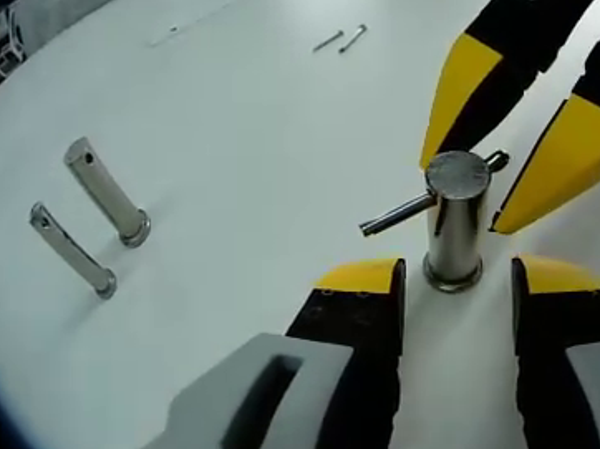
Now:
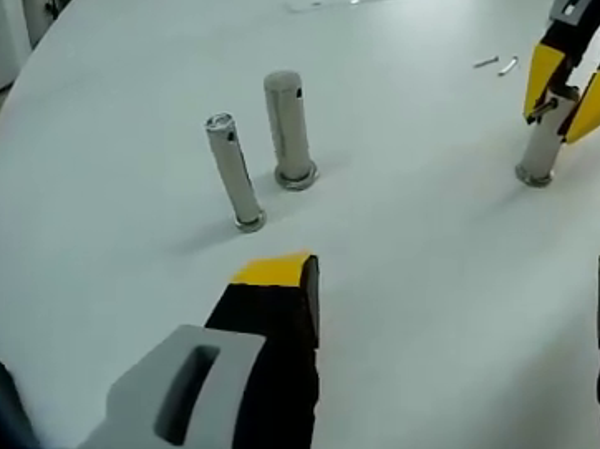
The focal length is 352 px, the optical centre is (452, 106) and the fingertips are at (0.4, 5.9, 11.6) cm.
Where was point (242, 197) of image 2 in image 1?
[87, 269]
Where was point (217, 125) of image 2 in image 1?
[32, 215]
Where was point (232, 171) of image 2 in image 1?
[66, 249]
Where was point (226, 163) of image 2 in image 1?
[57, 244]
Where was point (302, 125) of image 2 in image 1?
[113, 185]
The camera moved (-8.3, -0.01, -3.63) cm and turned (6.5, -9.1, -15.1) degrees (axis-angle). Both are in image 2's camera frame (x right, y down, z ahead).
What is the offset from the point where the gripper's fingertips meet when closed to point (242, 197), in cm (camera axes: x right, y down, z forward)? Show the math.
In image 1: (87, 269)
Lens distortion: too large to triangulate
Depth by eye ≈ 14.2 cm
Right of the camera ≈ -10.0 cm
Down from the camera ≈ 4.3 cm
From the fingertips = (right, down, depth) - fingertips = (-10.0, 4.3, 14.2) - (0.4, 5.9, 11.6) = (-10.4, -1.6, 2.6) cm
Is that point where the fingertips would close? no
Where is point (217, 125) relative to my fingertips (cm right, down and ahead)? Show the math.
In image 1: (32, 215)
Lens distortion: too large to triangulate
Depth by eye ≈ 12.1 cm
Right of the camera ≈ -9.7 cm
Down from the camera ≈ 0.8 cm
From the fingertips = (right, down, depth) - fingertips = (-9.7, 0.8, 12.1) - (0.4, 5.9, 11.6) = (-10.1, -5.1, 0.5) cm
Is that point where the fingertips would close? no
